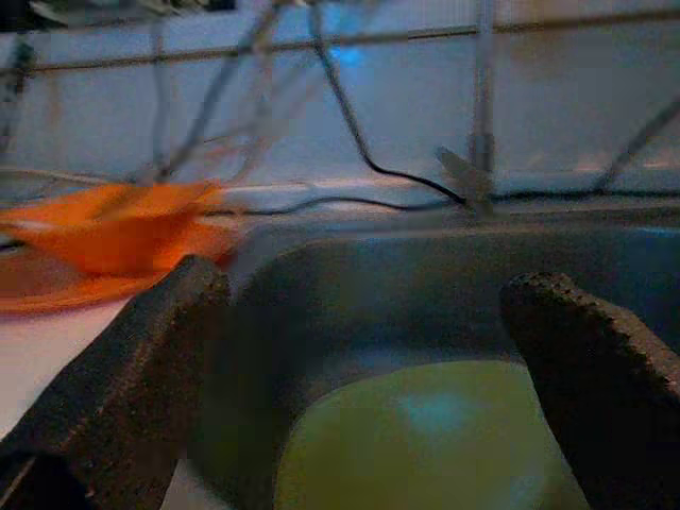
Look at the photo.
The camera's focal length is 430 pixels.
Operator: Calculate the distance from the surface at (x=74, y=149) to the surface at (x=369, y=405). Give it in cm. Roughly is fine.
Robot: It's about 49 cm.
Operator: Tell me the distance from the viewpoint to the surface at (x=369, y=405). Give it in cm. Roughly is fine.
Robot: The camera is 42 cm from the surface at (x=369, y=405).
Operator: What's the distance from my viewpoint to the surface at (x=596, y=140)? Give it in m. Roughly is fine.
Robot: 0.50 m, roughly.
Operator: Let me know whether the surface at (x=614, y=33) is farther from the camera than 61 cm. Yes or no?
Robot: No
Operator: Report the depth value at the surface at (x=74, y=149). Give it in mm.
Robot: It's 549 mm away.
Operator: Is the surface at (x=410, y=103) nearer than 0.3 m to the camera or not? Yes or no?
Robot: No
